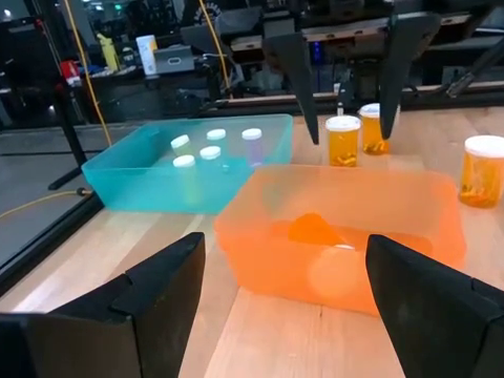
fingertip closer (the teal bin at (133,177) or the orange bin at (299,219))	The orange bin
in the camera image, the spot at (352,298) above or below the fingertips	Below
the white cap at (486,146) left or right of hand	Right
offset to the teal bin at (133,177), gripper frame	Left 0.166 metres; down 0.073 metres; forward 0.309 metres
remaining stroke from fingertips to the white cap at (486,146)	0.259 metres
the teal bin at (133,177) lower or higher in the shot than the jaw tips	Higher
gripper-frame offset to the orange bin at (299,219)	Right 0.036 metres; down 0.100 metres; forward 0.244 metres
